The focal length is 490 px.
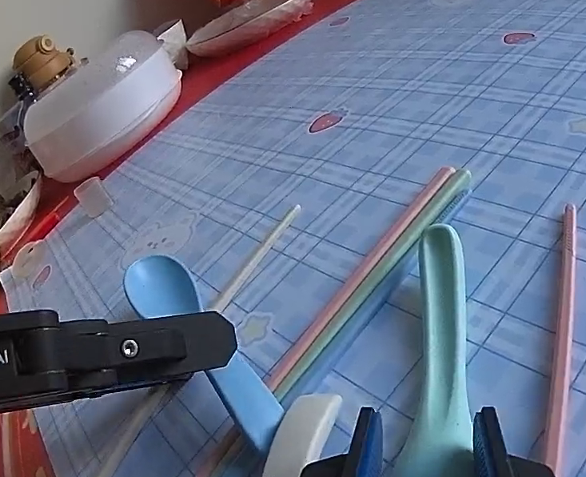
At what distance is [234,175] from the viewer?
34.2cm

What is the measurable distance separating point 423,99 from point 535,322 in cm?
19.7

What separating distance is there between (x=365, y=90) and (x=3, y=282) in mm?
390

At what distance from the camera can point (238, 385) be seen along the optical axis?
0.166 meters

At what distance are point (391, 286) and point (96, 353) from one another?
0.116m

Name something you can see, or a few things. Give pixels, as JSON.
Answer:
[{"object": "green spoon", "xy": [440, 403]}]

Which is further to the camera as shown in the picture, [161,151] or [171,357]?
[161,151]

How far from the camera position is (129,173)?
467 millimetres

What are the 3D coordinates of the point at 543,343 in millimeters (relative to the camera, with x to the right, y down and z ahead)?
(81, 34, 144)

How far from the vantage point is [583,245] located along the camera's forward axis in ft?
0.538

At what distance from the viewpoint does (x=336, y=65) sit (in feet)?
1.395

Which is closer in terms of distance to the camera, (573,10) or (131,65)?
(573,10)

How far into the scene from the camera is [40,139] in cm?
49.4

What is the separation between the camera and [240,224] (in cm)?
28.5

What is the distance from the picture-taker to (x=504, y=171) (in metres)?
0.217

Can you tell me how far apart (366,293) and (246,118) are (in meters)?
0.269

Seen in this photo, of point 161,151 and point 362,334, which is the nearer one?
point 362,334

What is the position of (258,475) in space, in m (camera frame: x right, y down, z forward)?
(-0.015, 0.081, 0.158)
